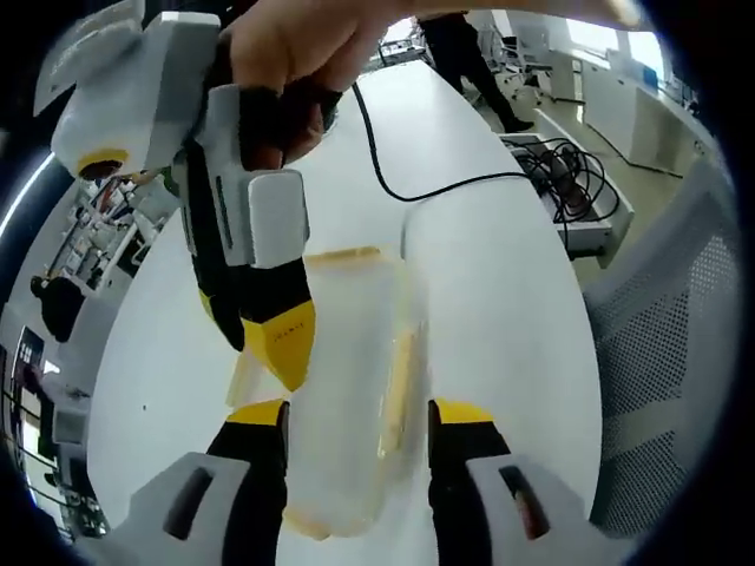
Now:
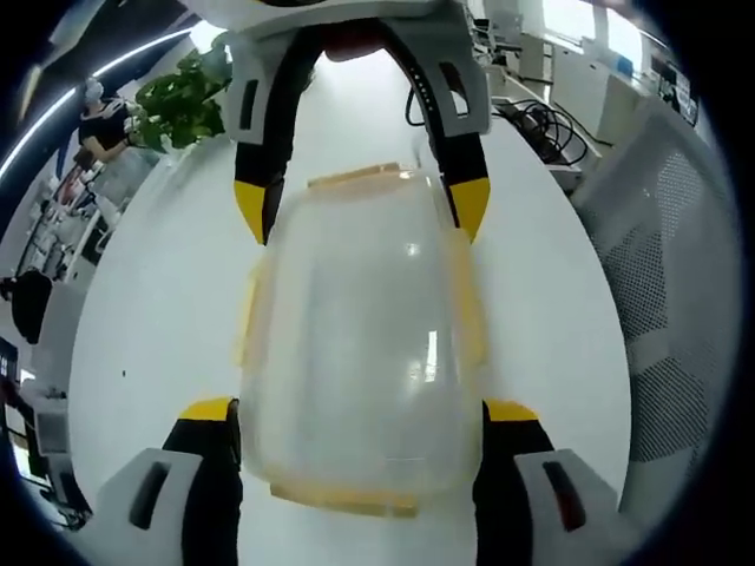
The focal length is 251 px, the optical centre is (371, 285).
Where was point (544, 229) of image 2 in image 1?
[545, 342]
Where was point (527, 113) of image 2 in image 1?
[557, 155]
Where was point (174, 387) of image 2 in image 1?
[188, 434]
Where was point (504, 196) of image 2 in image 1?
[508, 298]
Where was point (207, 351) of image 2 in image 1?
[216, 415]
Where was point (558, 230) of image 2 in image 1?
[562, 342]
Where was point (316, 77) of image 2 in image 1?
[340, 114]
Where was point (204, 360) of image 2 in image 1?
[213, 422]
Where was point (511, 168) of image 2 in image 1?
[524, 254]
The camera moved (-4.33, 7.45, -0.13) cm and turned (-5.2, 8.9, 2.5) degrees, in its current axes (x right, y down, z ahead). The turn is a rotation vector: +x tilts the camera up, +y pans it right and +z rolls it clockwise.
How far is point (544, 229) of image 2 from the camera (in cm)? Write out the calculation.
Match in image 1: (545, 342)
Lens distortion: too large to triangulate
Estimated depth ~ 18.1 cm
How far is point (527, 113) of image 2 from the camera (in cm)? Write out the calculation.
Match in image 1: (557, 155)
Lens distortion: too large to triangulate
Estimated depth ~ 38.1 cm
